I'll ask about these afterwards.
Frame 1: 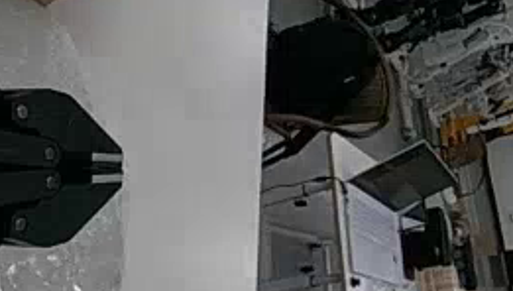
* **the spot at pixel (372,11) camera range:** 9.9 feet
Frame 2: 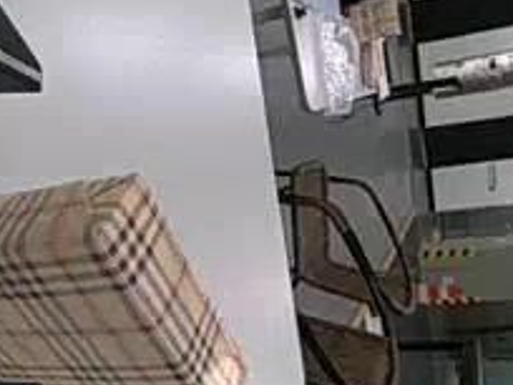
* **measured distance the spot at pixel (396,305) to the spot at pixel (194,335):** 5.5 feet
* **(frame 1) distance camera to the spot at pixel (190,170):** 1.7 feet
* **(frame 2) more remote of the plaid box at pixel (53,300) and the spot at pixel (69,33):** the spot at pixel (69,33)
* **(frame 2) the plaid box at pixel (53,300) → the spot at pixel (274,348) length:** 1.2 feet
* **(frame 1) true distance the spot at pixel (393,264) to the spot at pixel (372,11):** 7.3 feet
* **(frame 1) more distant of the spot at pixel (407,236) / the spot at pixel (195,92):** the spot at pixel (407,236)
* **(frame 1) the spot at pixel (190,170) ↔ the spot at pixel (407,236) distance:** 3.6 feet
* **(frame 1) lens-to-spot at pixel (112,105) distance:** 1.5 feet
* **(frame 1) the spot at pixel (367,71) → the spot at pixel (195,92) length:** 3.1 feet
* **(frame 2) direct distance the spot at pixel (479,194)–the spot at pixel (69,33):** 32.9 feet
